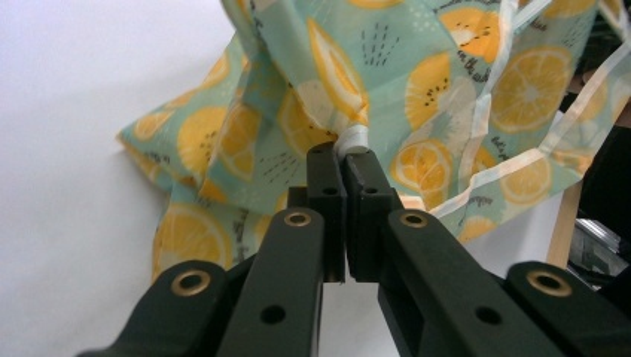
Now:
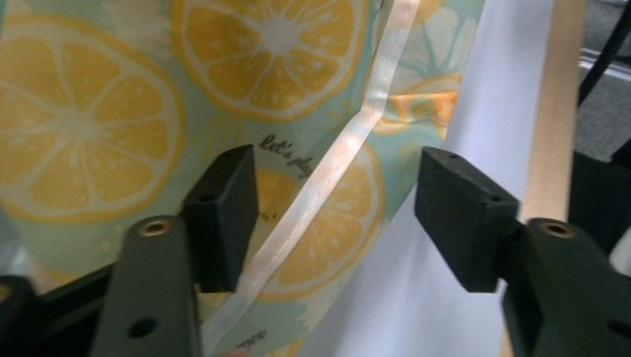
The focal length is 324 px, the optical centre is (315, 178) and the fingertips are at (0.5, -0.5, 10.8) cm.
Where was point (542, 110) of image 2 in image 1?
[556, 231]
